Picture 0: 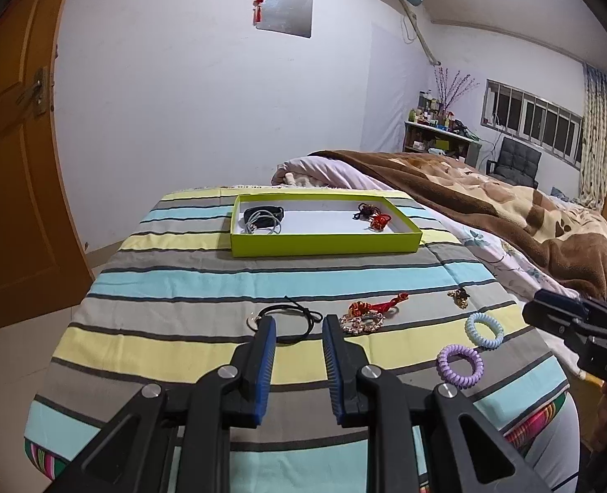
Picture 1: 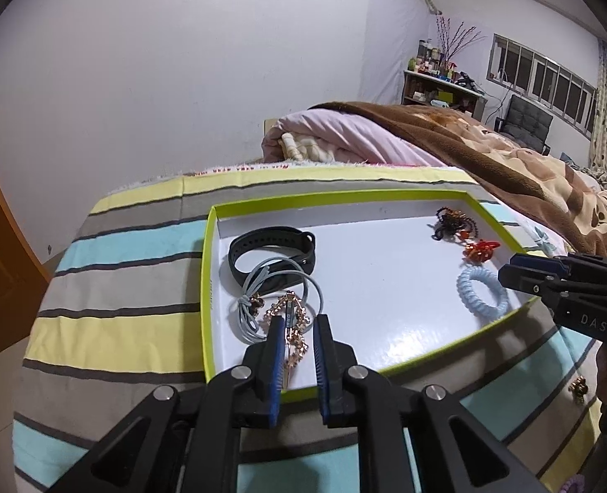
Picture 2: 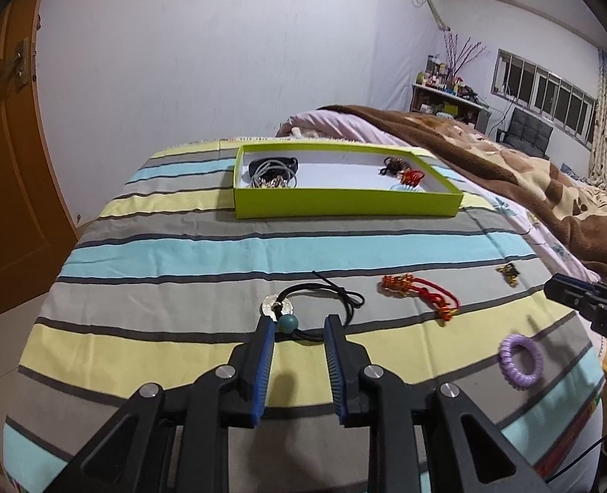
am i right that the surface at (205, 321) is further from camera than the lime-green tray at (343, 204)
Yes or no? No.
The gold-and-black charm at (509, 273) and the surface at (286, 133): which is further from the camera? The surface at (286, 133).
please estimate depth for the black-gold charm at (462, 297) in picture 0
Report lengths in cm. 28.0 cm.
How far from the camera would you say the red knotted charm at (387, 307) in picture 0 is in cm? 25.9 cm.
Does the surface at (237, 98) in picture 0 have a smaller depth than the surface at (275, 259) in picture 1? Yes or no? No.
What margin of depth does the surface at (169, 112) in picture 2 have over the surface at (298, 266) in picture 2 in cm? 76.1 cm.
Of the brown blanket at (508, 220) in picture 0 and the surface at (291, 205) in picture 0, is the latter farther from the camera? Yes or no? No.
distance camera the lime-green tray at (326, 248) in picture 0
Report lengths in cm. 33.8 cm.
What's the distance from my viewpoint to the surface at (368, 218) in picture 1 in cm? 24.2 cm.
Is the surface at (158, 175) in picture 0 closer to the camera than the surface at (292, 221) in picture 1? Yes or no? No.
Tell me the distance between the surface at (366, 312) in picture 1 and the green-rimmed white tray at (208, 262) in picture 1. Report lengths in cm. 11.0 cm.
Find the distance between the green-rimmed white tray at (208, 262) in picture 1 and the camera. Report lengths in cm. 15.7 cm.
